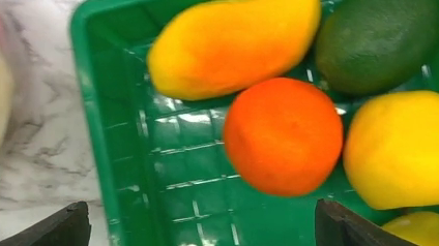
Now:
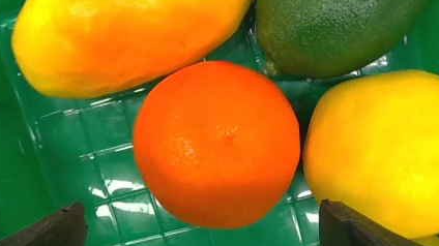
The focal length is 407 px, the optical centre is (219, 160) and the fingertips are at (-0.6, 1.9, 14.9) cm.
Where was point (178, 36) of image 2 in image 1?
[262, 59]
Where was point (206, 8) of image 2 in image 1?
[282, 42]
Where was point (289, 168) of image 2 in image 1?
[333, 154]
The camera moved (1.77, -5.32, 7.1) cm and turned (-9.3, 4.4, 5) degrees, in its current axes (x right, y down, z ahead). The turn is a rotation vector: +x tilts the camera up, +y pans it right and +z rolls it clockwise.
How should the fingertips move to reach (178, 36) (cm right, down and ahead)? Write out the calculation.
Match in image 1: (262, 59)
Lens distortion: small
Corrected for the turn = (262, 59) rotated by (9.3, -4.4, -5) degrees = (220, -16)
Disparity in y = -16 - 36 = -52 px
Pixels from centre = -16 - 160 = -176 px
Depth = (focal length * move down - pixels from centre * move ahead) / disparity = (407 * (-5.32) - (-176) * 7.1) / (-52) = (-2165.24 - (-1249.6)) / (-52) = -915.64 / (-52) = 17.6 cm
Right of the camera = (x - centre x) * depth / focal length = (178 - 219) * 17.6 / 407 = -1.8 cm
Down from the camera = (y - centre y) * depth / focal length = (36 - 160) * 17.6 / 407 = -5.4 cm
From the fingertips = (right, down, depth) - fingertips = (-1.8, -5.4, 17.6) - (-0.6, 1.9, 14.9) = (-1.2, -7.3, 2.7) cm
If I closed now, would that point be between the fingertips? no
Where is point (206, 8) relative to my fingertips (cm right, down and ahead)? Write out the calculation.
Match in image 1: (282, 42)
Lens distortion: small
Corrected for the turn = (282, 42) rotated by (9.3, -4.4, -5) degrees = (239, -37)
Disparity in y = -37 - 8 = -45 px
Pixels from centre = -37 - 160 = -197 px
Depth = (focal length * move down - pixels from centre * move ahead) / disparity = (407 * (-5.32) - (-197) * 7.1) / (-45) = (-2165.24 - (-1398.7)) / (-45) = -766.54 / (-45) = 17.0 cm
Right of the camera = (x - centre x) * depth / focal length = (206 - 219) * 17.0 / 407 = -0.5 cm
Down from the camera = (y - centre y) * depth / focal length = (8 - 160) * 17.0 / 407 = -6.3 cm
From the fingertips = (right, down, depth) - fingertips = (-0.5, -6.3, 17.0) - (-0.6, 1.9, 14.9) = (0.1, -8.2, 2.1) cm
If I closed now, would that point be between the fingertips? no
